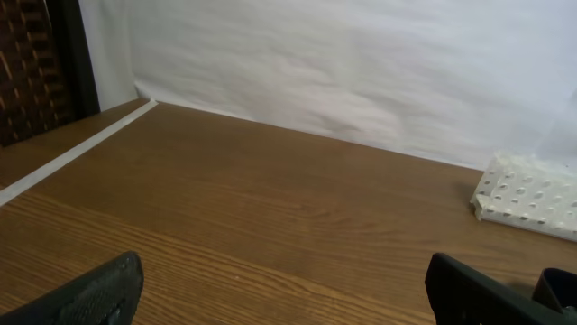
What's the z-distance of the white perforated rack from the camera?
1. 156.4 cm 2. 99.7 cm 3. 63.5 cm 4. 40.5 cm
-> 4.
